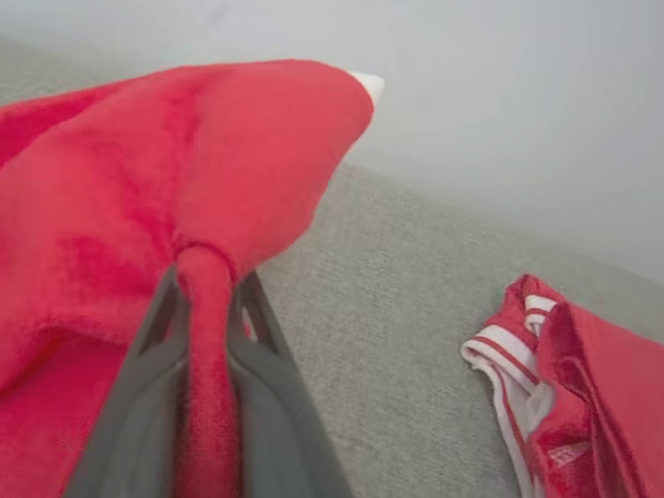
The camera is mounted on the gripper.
depth reading for the red cloth near 143,213 = 13 cm.
closest to lens, the spot at 408,136 or the spot at 413,312 = The spot at 413,312.
lens-to-spot at 453,12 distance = 39 cm.
